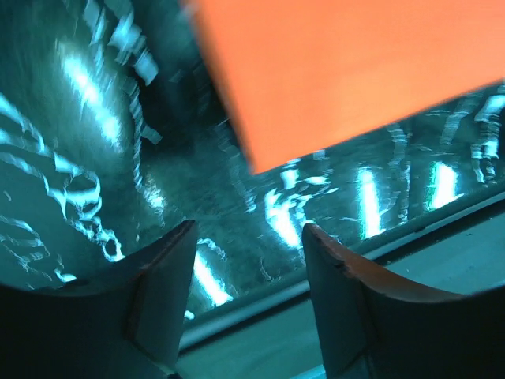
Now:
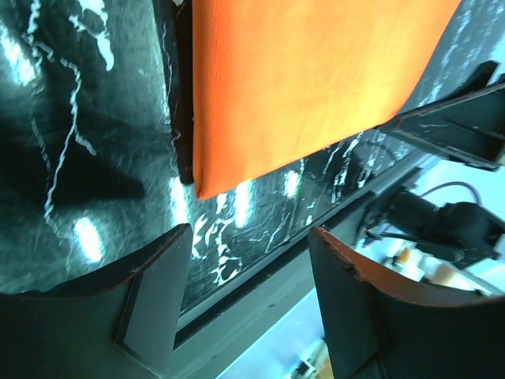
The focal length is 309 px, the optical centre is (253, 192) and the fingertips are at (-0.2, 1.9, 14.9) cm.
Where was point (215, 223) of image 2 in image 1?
[290, 197]
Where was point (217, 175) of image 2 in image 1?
[262, 150]
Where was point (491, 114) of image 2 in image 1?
out of view
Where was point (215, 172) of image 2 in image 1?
[258, 148]
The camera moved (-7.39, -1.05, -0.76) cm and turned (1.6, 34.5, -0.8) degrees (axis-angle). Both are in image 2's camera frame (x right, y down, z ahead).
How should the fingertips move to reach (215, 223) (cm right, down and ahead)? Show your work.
Match in image 1: (290, 197)
Lens distortion: small
Corrected for the turn = (290, 197) rotated by (-1.6, -34.5, 0.8) degrees = (91, 206)
Shift in x = 91 − 215 = -124 px
Pixels from centre = 91 − 253 = -162 px
Depth = (focal length × move right − pixels from centre × move ahead) / shift = (309 × (-7.39) − (-162) × (-0.76)) / (-124) = (-2283.51 − 123.12) / (-124) = -2406.63 / (-124) = 19.4 cm
Right of the camera = (x − centre x) × depth / focal length = (215 − 253) × 19.4 / 309 = -2.4 cm
Down from the camera = (y − centre y) × depth / focal length = (223 − 192) × 19.4 / 309 = 1.9 cm
From the fingertips = (right, down, depth) − fingertips = (-2.4, 1.9, 19.4) − (-0.2, 1.9, 14.9) = (-2.2, 0.0, 4.5) cm
Between the fingers? no
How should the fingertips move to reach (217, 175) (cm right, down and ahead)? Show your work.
Match in image 1: (262, 150)
Lens distortion: small
Corrected for the turn = (262, 150) rotated by (-1.6, -34.5, 0.8) degrees = (55, 151)
Shift in x = 55 − 217 = -162 px
Pixels from centre = 55 − 253 = -198 px
Depth = (focal length × move right − pixels from centre × move ahead) / shift = (309 × (-7.39) − (-198) × (-0.76)) / (-162) = (-2283.51 − 150.48) / (-162) = -2433.99 / (-162) = 15.0 cm
Right of the camera = (x − centre x) × depth / focal length = (217 − 253) × 15.0 / 309 = -1.7 cm
Down from the camera = (y − centre y) × depth / focal length = (175 − 192) × 15.0 / 309 = -0.8 cm
From the fingertips = (right, down, depth) − fingertips = (-1.7, -0.8, 15.0) − (-0.2, 1.9, 14.9) = (-1.5, -2.7, 0.1) cm
Between the fingers? no
